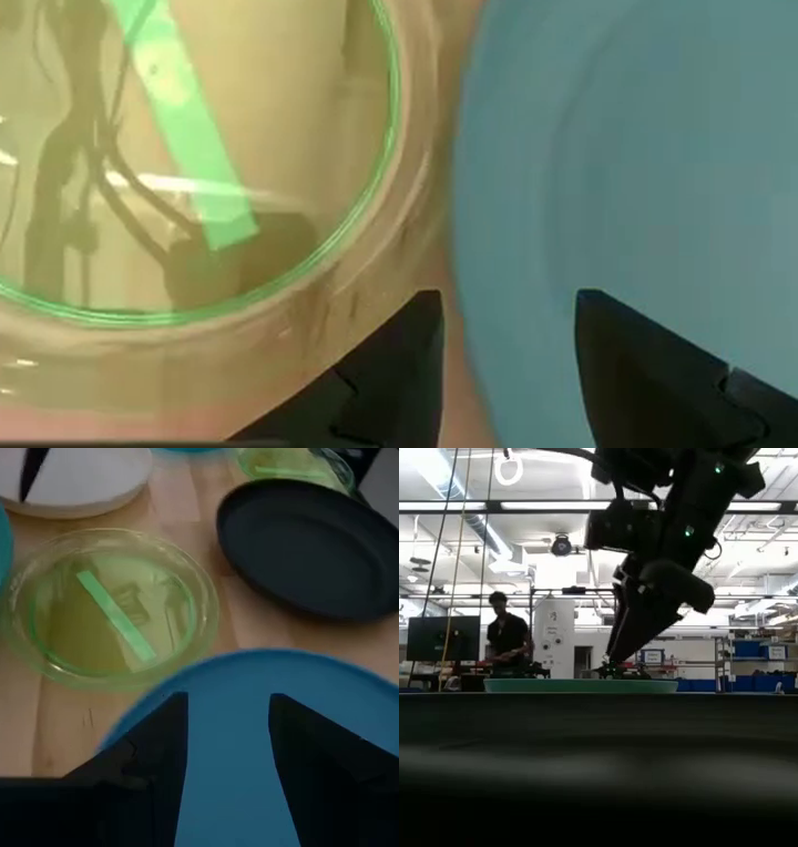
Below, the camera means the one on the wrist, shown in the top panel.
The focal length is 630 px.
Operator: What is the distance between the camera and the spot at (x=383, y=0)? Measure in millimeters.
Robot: 167 mm.
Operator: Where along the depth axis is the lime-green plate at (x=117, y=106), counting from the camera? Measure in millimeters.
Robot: 150 mm.
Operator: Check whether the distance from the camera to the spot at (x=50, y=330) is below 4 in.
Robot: No.
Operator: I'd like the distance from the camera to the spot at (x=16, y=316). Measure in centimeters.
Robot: 14.3 cm.
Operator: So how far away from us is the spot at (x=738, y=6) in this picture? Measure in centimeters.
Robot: 18.2 cm.
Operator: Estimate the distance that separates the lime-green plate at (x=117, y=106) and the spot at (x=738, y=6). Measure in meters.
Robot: 0.179 m.
